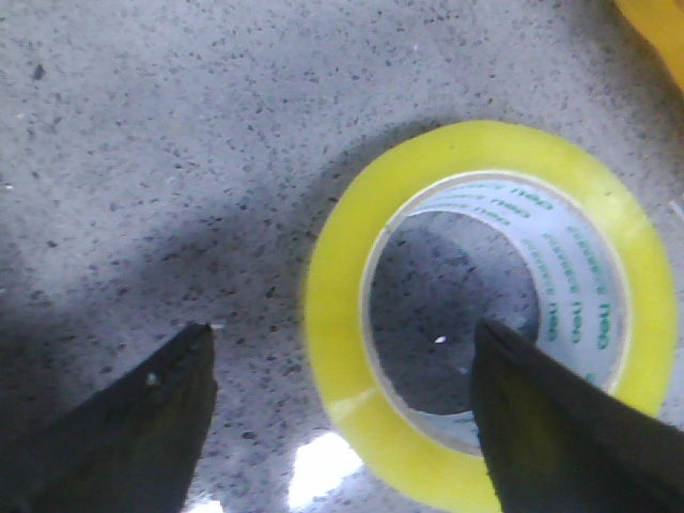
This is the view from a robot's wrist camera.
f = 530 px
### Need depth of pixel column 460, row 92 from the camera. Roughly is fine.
approx. 208 mm

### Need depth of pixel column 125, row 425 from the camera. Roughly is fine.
approx. 71 mm

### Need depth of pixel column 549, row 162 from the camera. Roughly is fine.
approx. 162 mm

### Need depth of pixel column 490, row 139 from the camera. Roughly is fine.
approx. 157 mm

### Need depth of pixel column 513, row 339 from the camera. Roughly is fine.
approx. 103 mm

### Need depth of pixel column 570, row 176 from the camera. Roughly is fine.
approx. 164 mm

